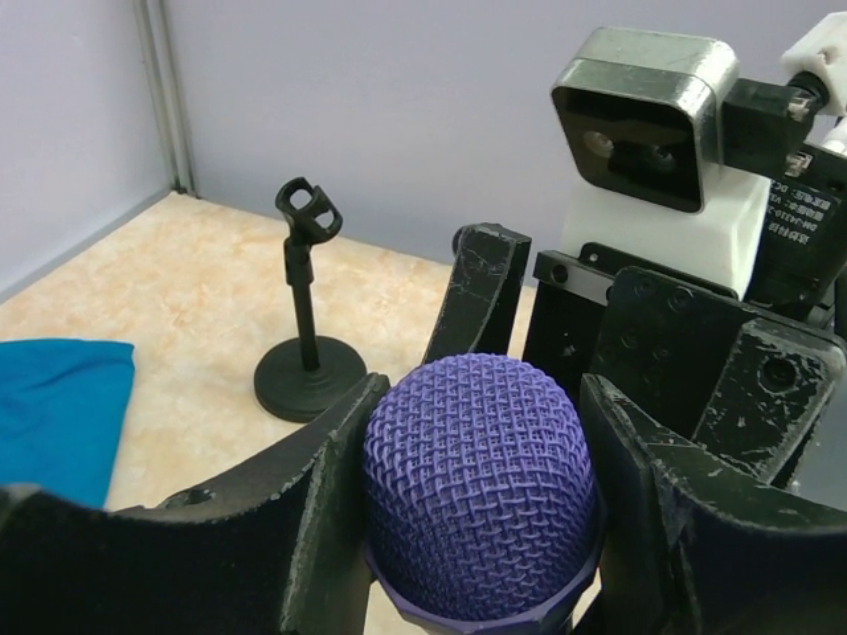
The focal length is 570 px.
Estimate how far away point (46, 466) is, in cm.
45.4
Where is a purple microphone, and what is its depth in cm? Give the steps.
Location: (479, 475)
Opposite edges: (366, 498), (594, 490)
Apparent size = √((594 − 366)² + (498 − 490)²) = 228 px
Real size ≈ 4.1 cm
Depth = focal length × real size ÷ apparent size = 570 × 4.1 ÷ 228 = 10.2 cm
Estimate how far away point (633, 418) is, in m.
0.116
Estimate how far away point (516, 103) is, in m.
0.707
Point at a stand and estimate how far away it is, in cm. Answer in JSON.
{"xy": [311, 367], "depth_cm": 57.6}
